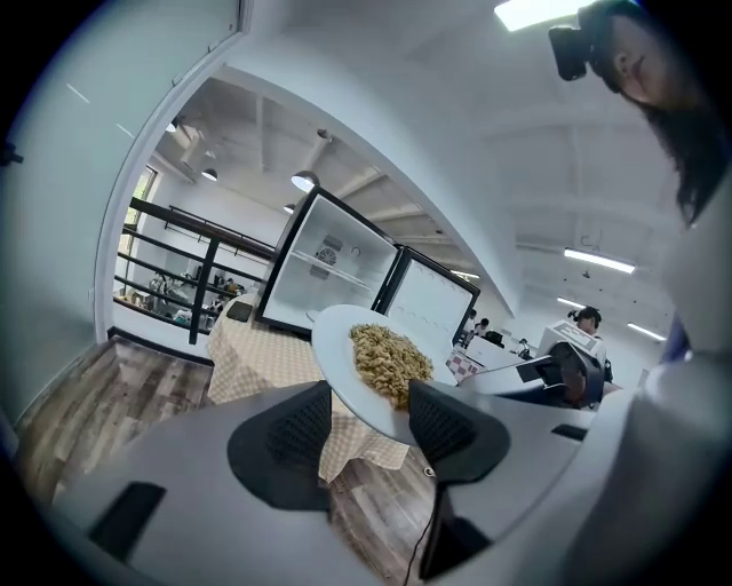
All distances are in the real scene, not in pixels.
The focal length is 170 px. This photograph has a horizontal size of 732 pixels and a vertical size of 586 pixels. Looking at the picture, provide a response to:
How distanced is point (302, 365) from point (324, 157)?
15.007ft

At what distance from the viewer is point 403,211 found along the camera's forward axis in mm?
4022

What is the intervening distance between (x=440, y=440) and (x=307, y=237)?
0.76 m

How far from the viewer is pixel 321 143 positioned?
9.456 ft

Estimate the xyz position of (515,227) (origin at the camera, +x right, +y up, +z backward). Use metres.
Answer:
(3.099, 1.416, -2.877)

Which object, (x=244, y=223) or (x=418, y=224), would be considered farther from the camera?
(x=244, y=223)

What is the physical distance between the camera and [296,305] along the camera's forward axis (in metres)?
0.75

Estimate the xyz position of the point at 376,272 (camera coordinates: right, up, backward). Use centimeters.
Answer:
(3.6, 9.2, -74.4)

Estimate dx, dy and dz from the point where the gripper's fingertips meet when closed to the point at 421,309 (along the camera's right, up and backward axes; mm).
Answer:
(215, -12, -599)

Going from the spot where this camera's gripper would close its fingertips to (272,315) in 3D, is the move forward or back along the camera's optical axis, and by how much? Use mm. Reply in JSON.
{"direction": "forward", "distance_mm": 410}

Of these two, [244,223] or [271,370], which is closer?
[271,370]

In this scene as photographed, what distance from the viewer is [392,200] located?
4.03m

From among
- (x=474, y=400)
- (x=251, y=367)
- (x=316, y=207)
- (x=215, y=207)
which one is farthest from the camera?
(x=215, y=207)

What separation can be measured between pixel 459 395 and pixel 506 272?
14.480ft

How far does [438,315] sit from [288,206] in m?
6.04

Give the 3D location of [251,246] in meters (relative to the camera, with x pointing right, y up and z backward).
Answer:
(-0.824, 0.334, -1.058)

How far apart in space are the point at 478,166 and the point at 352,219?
9.069ft

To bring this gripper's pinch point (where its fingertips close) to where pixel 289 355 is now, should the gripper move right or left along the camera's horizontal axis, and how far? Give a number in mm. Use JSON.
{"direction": "left", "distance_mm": 244}

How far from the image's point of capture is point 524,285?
420.4cm

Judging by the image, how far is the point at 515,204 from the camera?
2.42 meters

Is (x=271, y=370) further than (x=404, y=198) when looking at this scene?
No

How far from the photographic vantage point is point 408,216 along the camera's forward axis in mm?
4051

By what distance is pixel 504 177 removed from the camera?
211.3 cm

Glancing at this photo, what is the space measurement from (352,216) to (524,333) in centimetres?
567.7

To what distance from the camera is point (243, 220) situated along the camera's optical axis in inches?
192.67

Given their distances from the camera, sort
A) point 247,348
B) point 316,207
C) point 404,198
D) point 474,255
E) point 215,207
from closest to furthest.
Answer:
1. point 247,348
2. point 316,207
3. point 474,255
4. point 404,198
5. point 215,207

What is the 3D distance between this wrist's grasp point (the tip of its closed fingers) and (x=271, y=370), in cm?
39.0
